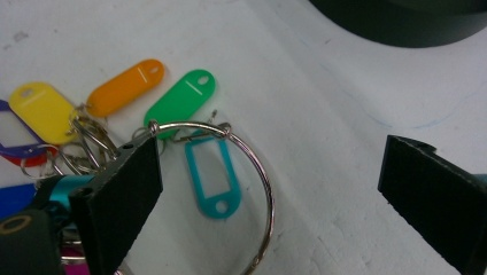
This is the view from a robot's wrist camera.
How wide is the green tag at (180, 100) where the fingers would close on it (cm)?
1.9cm.

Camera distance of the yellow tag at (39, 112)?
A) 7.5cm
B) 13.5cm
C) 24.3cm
B

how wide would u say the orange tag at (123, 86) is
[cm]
1.7cm.

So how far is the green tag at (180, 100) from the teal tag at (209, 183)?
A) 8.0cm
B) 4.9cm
B

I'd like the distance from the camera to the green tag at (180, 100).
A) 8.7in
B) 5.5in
B

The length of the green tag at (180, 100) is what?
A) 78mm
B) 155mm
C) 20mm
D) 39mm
D

